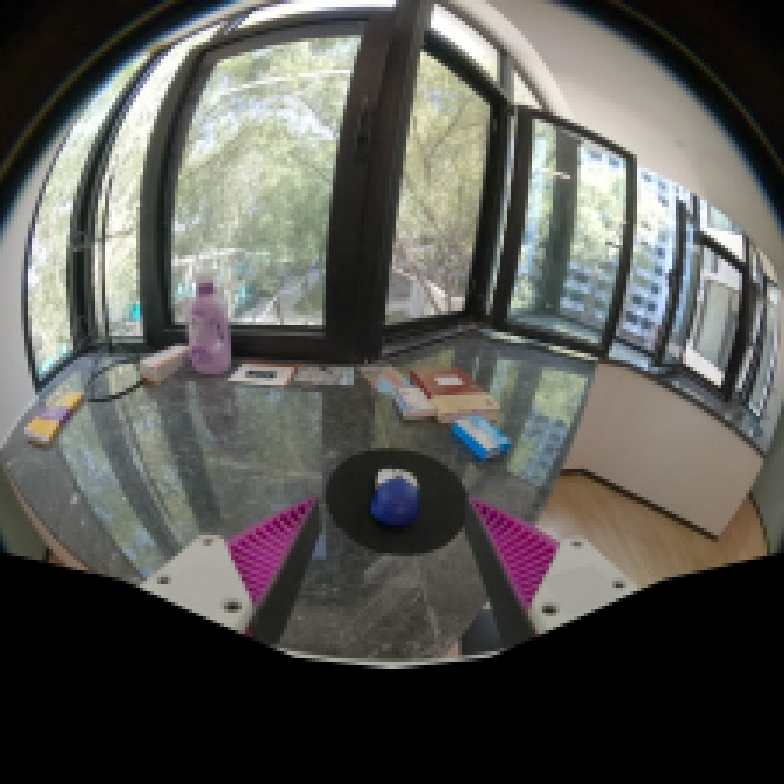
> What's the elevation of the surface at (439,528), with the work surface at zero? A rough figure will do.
0.00 meters
